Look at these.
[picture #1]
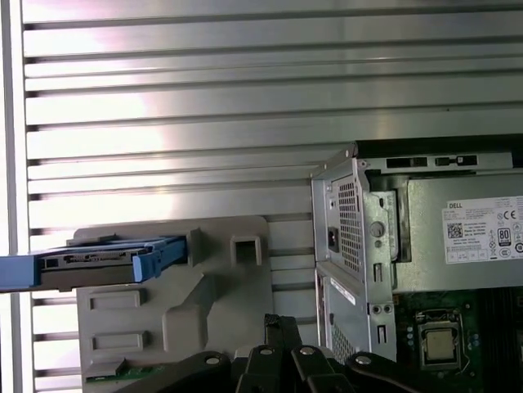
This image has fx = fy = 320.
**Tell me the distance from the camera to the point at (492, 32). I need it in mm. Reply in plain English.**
Estimated at 386 millimeters.

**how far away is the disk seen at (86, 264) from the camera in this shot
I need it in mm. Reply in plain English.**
It's 214 millimeters away.

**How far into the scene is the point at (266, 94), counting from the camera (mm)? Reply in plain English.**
Depth: 377 millimeters.

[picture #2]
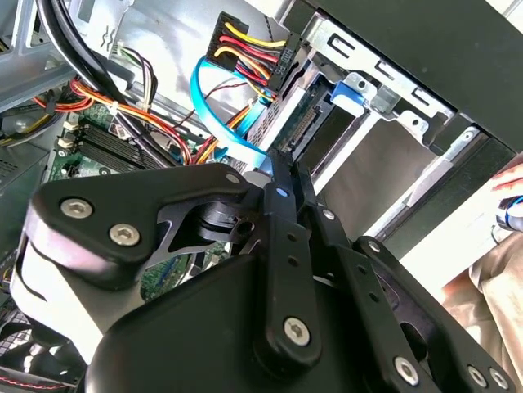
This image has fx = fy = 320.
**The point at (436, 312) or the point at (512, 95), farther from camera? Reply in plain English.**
That's the point at (512, 95).

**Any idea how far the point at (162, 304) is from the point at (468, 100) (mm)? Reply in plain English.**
Looks like 149 millimeters.

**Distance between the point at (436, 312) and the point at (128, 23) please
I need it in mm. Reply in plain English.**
309 millimeters

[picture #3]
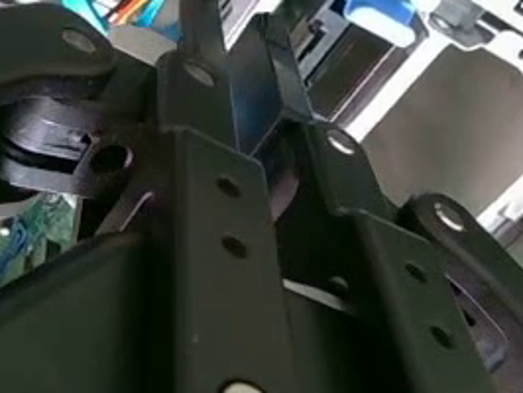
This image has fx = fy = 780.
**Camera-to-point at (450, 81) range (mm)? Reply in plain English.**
About 285 millimeters from the camera.

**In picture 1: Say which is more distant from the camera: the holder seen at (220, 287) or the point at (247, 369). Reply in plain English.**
The holder seen at (220, 287) sits farther back.

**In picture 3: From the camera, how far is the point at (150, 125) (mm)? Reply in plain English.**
111 millimeters from the camera.

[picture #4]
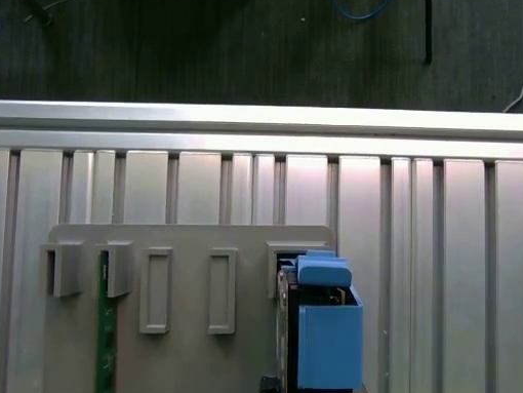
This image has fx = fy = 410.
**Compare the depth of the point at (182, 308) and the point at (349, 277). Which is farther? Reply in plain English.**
the point at (182, 308)

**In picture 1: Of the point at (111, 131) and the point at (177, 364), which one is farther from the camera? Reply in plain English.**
The point at (111, 131).

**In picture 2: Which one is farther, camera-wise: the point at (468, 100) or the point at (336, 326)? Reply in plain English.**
The farther one is the point at (468, 100).

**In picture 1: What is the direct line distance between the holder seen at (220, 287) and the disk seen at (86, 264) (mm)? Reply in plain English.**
Looks like 173 millimeters.

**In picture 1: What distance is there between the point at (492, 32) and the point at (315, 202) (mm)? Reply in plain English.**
They're about 300 millimeters apart.

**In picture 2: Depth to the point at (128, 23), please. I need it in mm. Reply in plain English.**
That's 279 millimeters.

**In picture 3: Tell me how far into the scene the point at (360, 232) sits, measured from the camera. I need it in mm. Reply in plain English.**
105 millimeters, roughly.

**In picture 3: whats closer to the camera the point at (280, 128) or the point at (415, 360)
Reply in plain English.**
The point at (415, 360) is in front.

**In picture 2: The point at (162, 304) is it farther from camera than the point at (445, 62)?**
Nope.

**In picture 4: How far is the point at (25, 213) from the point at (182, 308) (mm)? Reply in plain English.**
roughly 138 millimeters

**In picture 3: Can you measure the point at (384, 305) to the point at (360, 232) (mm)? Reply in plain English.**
14 millimeters

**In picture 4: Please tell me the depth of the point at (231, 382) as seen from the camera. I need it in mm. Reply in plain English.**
Estimated at 279 millimeters.

